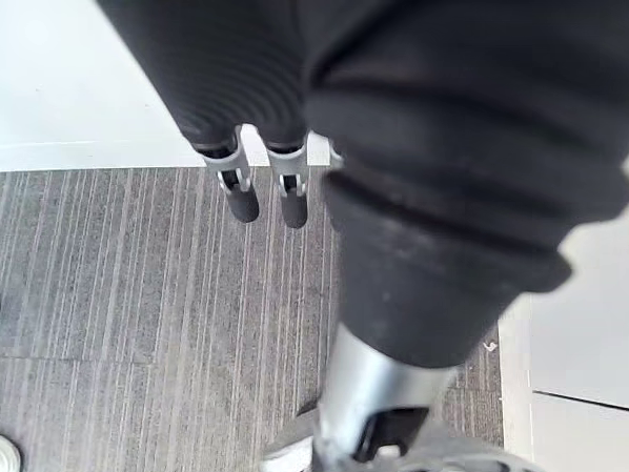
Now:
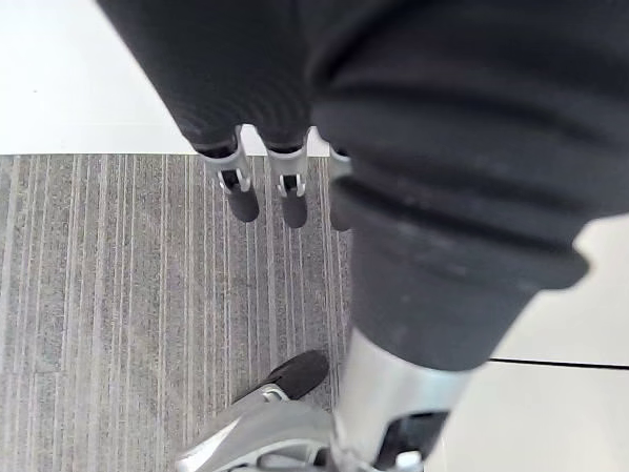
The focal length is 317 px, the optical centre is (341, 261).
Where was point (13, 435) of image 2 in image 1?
[109, 418]
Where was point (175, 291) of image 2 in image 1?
[254, 297]
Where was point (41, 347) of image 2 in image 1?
[139, 340]
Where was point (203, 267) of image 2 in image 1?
[280, 275]
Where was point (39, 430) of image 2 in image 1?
[131, 415]
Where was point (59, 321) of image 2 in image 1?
[155, 317]
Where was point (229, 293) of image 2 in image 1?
[303, 302]
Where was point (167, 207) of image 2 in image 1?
hidden
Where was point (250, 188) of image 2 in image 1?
on the gripper
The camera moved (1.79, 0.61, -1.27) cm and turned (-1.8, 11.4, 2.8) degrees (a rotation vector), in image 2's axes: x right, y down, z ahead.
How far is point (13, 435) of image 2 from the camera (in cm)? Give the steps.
In image 1: (109, 418)
Lens distortion: too large to triangulate
Depth: about 45.0 cm
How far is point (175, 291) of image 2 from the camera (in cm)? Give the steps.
In image 1: (254, 297)
Lens distortion: small
Corrected for the turn = (254, 297) rotated by (1.8, -11.4, -2.8) degrees = (184, 295)
Parallax in x = 184 - 175 = 9 px, too small to triangulate
Depth: about 51.7 cm
